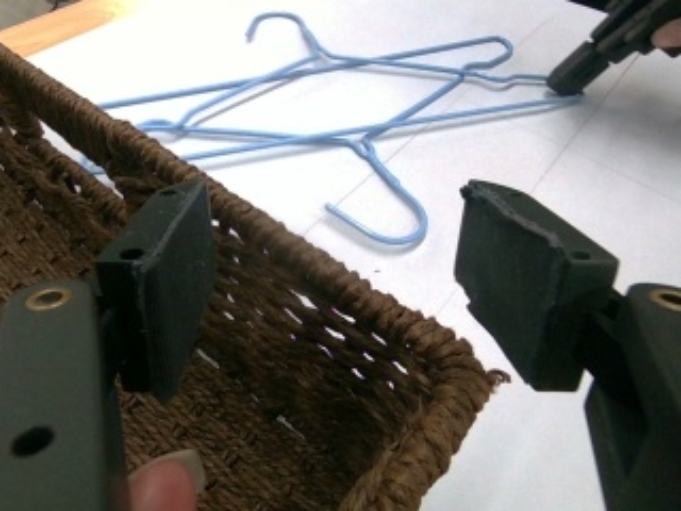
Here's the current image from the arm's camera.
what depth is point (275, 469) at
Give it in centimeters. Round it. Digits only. 20
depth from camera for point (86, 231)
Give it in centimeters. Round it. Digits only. 24
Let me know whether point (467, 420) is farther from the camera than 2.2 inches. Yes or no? Yes
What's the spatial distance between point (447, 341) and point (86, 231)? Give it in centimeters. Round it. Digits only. 21
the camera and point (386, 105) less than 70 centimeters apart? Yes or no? Yes
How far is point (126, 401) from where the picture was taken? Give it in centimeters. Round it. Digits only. 21
